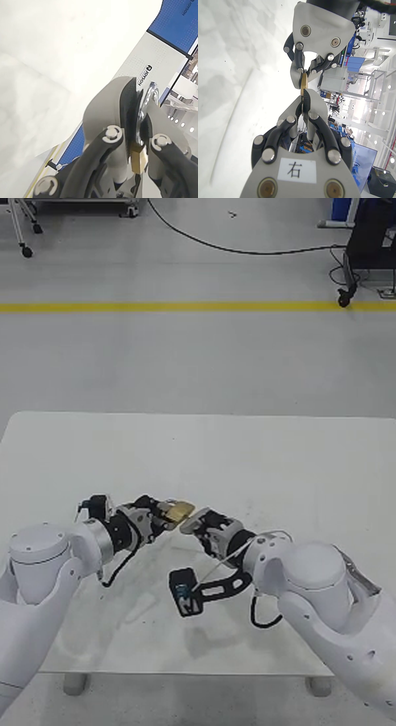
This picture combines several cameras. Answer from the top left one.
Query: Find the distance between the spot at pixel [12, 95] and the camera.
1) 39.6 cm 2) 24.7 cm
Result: 2) 24.7 cm
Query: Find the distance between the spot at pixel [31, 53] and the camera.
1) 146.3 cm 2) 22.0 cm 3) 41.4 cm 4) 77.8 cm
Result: 2) 22.0 cm
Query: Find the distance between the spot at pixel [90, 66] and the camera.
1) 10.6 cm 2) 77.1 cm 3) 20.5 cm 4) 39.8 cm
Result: 4) 39.8 cm
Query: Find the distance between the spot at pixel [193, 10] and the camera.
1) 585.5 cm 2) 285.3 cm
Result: 2) 285.3 cm
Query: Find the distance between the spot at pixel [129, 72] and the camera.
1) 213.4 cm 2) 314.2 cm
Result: 2) 314.2 cm
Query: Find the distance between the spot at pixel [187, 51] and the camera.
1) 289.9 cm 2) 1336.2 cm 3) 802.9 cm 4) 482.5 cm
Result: 1) 289.9 cm
